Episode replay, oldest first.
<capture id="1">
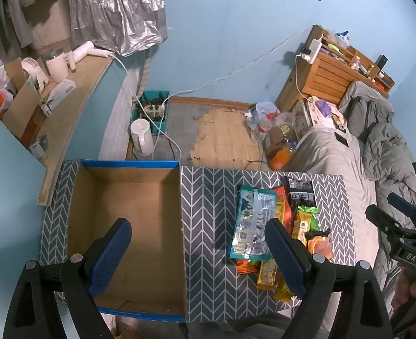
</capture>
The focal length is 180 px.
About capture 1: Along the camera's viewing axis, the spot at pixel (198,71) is 122 centimeters out.
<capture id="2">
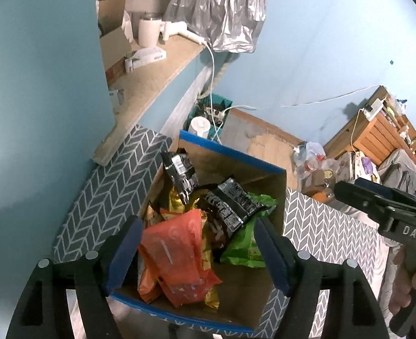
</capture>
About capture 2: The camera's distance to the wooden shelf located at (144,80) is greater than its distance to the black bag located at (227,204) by 19 centimeters.
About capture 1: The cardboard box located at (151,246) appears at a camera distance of 37 centimeters.
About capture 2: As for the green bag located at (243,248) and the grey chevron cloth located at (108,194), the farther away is the grey chevron cloth.
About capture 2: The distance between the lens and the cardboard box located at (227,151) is 33 centimeters.
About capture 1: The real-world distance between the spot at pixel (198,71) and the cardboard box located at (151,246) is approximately 124 centimeters.
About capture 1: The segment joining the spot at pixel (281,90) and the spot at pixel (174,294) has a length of 157 centimeters.
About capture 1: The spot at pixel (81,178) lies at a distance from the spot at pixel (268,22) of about 128 centimeters.
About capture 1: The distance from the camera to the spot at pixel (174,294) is 32 centimeters.
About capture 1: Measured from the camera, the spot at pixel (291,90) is 124 centimeters away.
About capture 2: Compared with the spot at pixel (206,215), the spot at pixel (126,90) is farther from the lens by 14 centimeters.
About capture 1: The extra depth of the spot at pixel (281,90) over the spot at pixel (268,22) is 52 centimeters.
